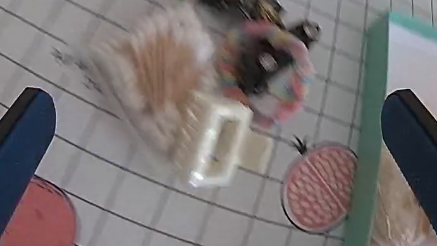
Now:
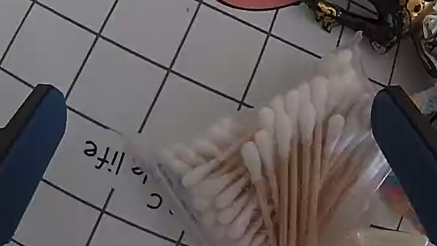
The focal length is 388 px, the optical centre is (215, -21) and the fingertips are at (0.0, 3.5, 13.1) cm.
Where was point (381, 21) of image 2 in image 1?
out of view
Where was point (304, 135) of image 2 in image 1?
[162, 34]
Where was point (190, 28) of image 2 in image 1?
out of view
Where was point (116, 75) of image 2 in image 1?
[72, 18]
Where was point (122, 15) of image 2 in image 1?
out of view
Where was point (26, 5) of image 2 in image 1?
out of view
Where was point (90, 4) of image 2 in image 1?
out of view
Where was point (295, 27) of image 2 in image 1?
out of view
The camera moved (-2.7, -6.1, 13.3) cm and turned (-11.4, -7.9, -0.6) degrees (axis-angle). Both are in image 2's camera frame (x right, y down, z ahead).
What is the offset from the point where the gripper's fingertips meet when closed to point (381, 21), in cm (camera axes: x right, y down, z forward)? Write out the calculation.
Match in image 1: out of view, so can't triangulate
Depth by eye ≈ 14.5 cm
Right of the camera ≈ 6.7 cm
Down from the camera ≈ 1.7 cm
Offset = (right, down, depth) - fingertips = (6.7, 1.7, 14.5) - (0.0, 3.5, 13.1) = (6.7, -1.8, 1.4) cm
Would closing now pinch that exact spot? no
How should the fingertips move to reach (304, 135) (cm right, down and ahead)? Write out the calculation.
Match in image 1: (162, 34)
Lens distortion: large, but it mostly cancels out here
Without the rotation = (162, 34) rotated by (11.4, 7.9, 0.6) degrees = (216, -44)
Shift in y = -44 - 135 = -179 px
Pixels from centre = -44 - (-21) = -23 px
Depth = (focal length · move down - pixels from centre · move ahead) / shift = (388 · (-6.1) - (-23) · 13.3) / (-179) = (-2366.8 - (-305.9)) / (-179) = -2060.9 / (-179) = 11.5 cm
Right of the camera ≈ 2.9 cm
Down from the camera ≈ 5.0 cm
Offset = (right, down, depth) - fingertips = (2.9, 5.0, 11.5) - (0.0, 3.5, 13.1) = (2.9, 1.5, -1.6) cm
Would closing now pinch that exact spot? maybe
